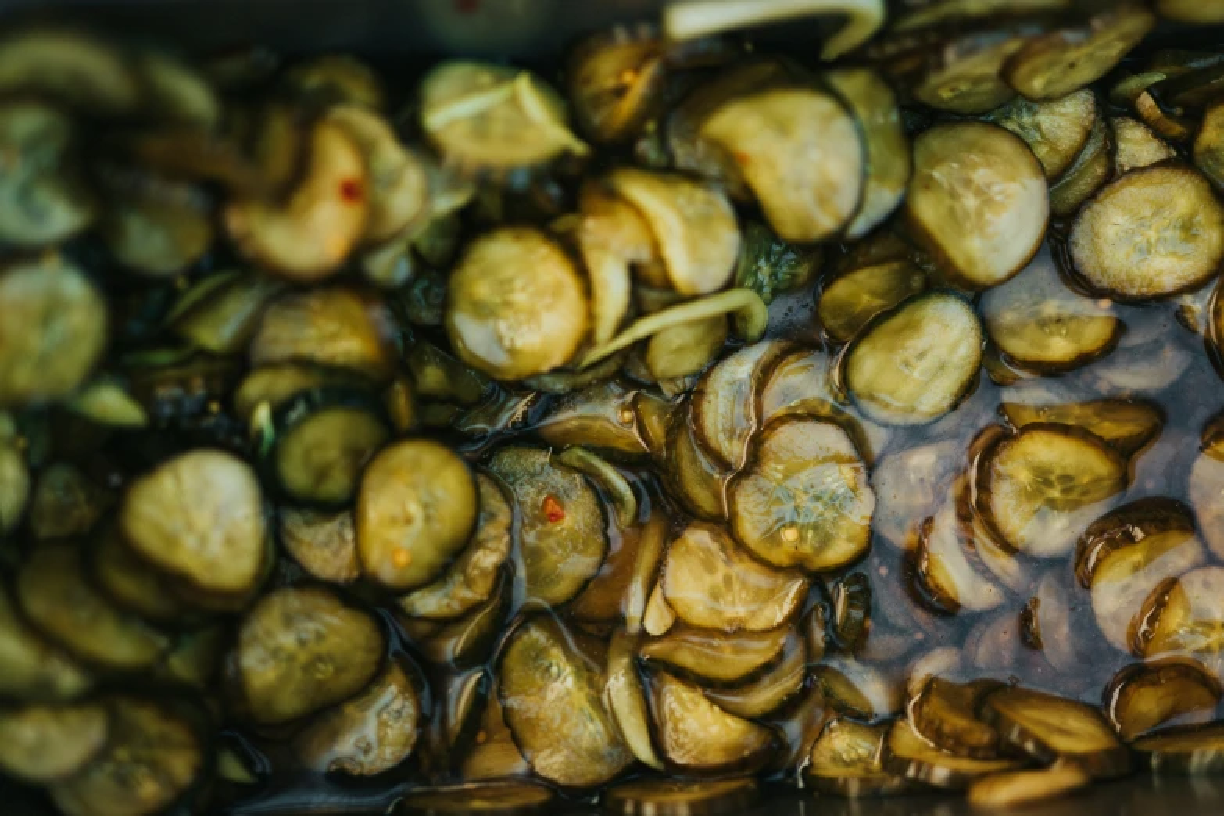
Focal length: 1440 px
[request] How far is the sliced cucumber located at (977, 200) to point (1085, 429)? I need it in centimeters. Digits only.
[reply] 6.8
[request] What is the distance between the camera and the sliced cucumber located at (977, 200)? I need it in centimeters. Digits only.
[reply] 33.9
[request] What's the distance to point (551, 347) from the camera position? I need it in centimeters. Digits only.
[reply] 32.6
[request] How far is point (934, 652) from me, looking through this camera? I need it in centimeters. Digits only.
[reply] 36.2
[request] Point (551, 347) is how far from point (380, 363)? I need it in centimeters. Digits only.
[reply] 3.9
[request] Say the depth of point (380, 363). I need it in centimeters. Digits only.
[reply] 32.5
